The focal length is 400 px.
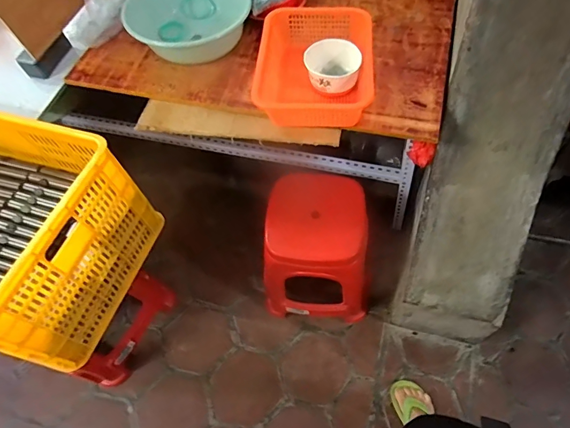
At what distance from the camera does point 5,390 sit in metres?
1.367

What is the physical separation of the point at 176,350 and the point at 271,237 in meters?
0.580

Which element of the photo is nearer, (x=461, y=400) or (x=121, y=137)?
(x=461, y=400)

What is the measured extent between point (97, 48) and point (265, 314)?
3.024 feet

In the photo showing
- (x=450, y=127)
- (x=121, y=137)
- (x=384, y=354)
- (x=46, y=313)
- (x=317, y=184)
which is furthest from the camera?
(x=121, y=137)

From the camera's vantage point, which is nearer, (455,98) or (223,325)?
(455,98)

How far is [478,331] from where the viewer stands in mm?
1067

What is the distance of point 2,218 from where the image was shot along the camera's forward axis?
0.953 metres

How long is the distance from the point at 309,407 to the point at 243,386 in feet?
0.705

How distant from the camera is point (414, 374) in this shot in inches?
47.00

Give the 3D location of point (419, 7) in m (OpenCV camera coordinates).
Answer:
(0.373, -0.571, 1.061)

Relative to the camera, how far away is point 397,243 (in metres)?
1.399

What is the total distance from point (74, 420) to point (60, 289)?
686 millimetres

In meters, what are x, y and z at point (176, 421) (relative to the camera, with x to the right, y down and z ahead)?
(-0.321, 0.629, 1.248)

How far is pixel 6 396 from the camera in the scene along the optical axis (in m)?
1.354

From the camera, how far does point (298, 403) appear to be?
4.010 ft

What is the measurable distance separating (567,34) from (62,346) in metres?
1.180

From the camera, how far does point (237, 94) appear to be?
0.948 m

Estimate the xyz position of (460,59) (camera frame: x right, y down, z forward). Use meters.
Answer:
(0.386, -0.339, 0.829)

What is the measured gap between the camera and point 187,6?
3.623ft

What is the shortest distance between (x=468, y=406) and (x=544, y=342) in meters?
0.345

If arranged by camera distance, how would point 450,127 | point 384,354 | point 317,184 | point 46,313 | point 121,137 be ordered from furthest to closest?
point 121,137 → point 384,354 → point 317,184 → point 450,127 → point 46,313

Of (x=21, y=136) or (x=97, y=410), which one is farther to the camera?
(x=97, y=410)
